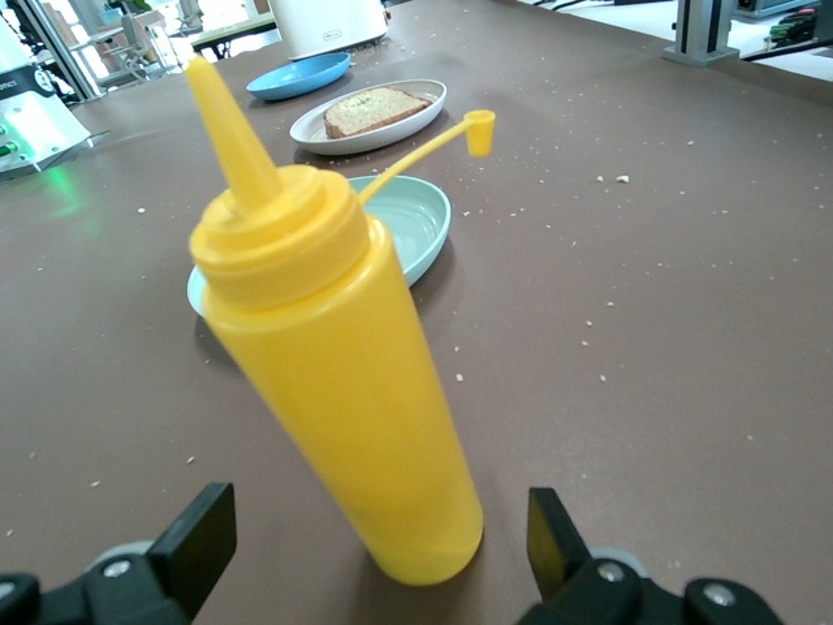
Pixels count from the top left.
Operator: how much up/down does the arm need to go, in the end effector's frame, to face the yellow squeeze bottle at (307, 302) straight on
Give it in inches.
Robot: Looks like 2.7 in up.
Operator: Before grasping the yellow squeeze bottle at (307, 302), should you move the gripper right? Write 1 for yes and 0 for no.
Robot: 0
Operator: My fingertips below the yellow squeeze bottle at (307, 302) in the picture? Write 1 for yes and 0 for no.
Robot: 1.
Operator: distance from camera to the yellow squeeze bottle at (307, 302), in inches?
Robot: 4.1 in, roughly.
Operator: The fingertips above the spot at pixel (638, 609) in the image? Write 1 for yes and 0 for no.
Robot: 1.
